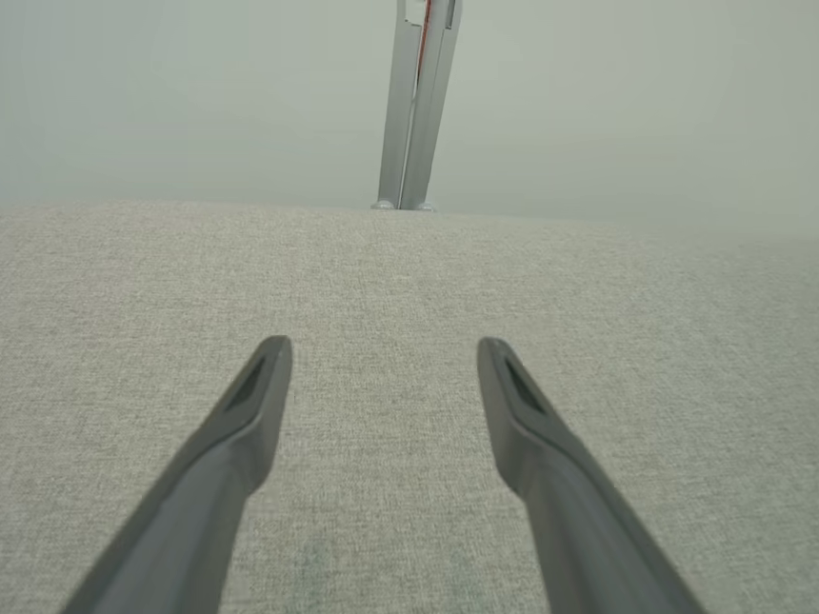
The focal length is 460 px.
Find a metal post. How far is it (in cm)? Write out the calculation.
Location: (419, 106)
Endpoints: (387, 100), (443, 107)
Apparent size = sqrt((443 - 387)^2 + (107 - 100)^2) = 56 px
Physical size: about 7.4 cm
Depth = focal length * physical size / apparent size = 460 * 7.4 / 56 = 60.8 cm
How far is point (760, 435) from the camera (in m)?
0.207
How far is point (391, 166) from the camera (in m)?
0.652
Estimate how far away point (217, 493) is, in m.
0.069
